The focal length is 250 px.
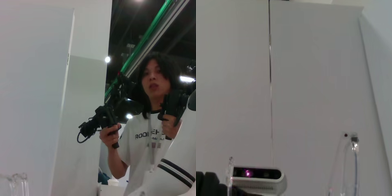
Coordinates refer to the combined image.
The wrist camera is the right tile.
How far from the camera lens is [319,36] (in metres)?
0.963

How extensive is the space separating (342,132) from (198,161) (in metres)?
0.465

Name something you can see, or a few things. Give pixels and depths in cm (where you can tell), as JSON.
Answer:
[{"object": "plain white wall", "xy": [314, 74], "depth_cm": 90.2}, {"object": "clear glasses", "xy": [347, 167]}]

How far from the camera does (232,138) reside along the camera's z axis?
2.544 feet

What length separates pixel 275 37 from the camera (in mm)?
934

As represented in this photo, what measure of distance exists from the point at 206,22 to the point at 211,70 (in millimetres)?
201

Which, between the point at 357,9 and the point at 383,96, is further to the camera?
the point at 357,9

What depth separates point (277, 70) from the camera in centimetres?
88.6

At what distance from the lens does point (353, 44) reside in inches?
38.24

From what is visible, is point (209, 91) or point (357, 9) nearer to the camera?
point (209, 91)

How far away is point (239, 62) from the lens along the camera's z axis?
875 mm

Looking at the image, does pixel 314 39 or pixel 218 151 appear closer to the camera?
pixel 218 151

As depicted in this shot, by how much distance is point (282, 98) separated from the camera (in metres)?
0.850

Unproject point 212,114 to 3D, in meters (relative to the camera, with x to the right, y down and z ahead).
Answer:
(-0.263, 0.054, 0.794)

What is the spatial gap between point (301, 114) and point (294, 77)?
0.461ft

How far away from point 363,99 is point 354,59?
16.2 centimetres

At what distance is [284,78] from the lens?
0.878 meters

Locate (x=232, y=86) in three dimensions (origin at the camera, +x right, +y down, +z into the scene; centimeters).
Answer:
(-21.2, -4.0, 83.8)
